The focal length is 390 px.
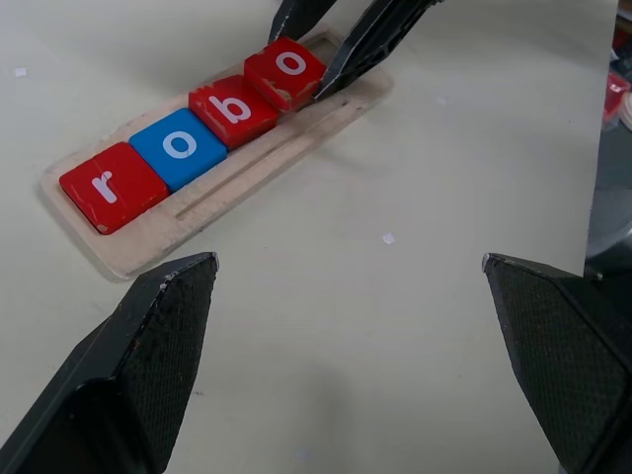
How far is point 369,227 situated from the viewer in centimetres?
17.8

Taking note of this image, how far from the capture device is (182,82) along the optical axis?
19.6 cm

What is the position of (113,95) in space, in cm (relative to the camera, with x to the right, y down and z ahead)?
(-9.8, -7.0, 18.7)

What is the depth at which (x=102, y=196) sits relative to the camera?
0.16 metres

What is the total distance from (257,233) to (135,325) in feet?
0.34

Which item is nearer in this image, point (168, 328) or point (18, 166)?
point (168, 328)

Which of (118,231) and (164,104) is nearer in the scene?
(118,231)

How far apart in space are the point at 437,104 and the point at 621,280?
0.797 feet

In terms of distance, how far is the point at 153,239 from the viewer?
158mm

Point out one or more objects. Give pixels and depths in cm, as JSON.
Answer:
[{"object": "wooden tray", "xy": [246, 184], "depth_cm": 17.5}]

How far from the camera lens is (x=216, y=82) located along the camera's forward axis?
18.4 cm

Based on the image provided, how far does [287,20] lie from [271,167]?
7.7 centimetres

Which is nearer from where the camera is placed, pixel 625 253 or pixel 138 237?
pixel 138 237

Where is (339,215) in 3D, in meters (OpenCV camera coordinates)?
(0.011, -0.011, 0.178)

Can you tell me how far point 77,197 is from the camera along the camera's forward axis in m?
0.16

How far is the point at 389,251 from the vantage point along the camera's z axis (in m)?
0.17

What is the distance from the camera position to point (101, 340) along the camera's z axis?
62 millimetres

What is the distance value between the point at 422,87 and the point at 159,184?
151 mm
